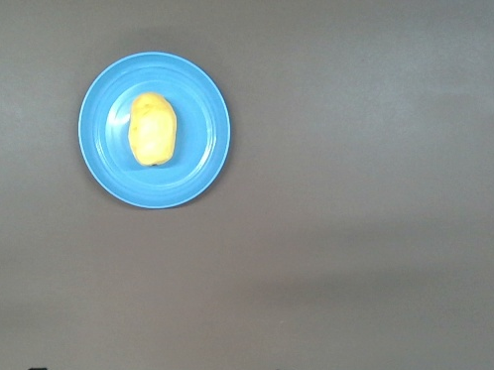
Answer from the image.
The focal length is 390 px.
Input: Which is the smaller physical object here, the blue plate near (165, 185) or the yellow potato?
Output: the yellow potato
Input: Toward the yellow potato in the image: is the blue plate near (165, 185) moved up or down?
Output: up
